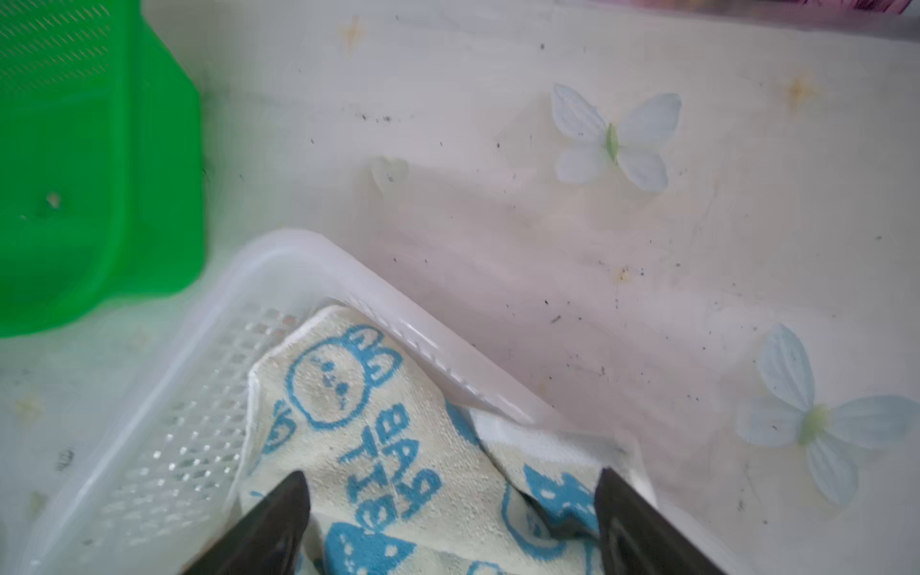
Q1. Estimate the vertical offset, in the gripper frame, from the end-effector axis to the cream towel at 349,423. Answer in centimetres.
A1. 5.4 down

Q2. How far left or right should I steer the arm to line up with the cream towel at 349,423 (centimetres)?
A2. 5.8 left

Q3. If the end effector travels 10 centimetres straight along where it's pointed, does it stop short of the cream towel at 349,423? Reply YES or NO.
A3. NO

